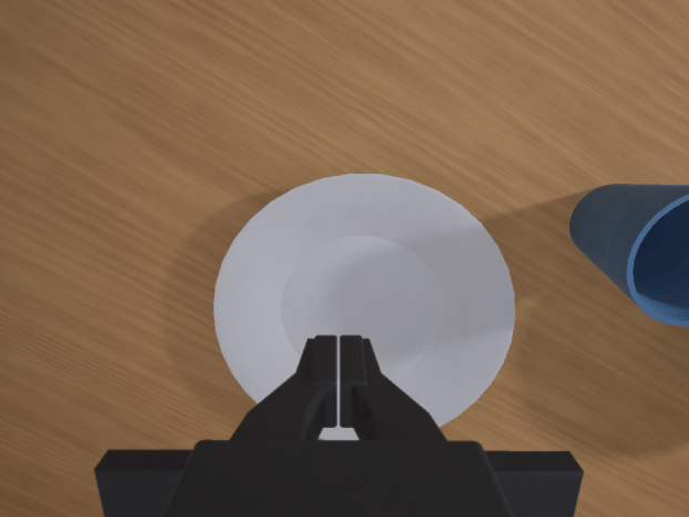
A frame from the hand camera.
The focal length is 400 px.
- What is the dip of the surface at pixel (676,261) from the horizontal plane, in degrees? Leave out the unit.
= 82
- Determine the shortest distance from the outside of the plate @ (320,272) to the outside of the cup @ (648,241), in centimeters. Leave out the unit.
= 4.7
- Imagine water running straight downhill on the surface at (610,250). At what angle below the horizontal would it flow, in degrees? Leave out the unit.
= 82
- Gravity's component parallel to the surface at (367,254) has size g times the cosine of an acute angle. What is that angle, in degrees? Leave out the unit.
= 90
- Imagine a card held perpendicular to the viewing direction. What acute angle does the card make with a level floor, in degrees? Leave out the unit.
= 19
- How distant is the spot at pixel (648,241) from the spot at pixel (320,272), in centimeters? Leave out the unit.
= 22.2
